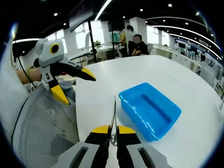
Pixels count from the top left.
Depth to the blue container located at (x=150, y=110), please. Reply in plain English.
That's 21 cm.

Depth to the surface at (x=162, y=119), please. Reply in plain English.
That's 18 cm.

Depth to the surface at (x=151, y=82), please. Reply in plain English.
That's 34 cm.

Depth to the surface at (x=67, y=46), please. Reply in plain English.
That's 291 cm.

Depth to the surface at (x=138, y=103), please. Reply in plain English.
That's 24 cm.

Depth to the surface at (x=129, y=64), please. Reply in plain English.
That's 56 cm.

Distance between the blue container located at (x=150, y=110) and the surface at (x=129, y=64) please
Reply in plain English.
About 44 cm apart.

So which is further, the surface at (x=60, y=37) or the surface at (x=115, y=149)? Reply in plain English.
I'd go with the surface at (x=60, y=37).

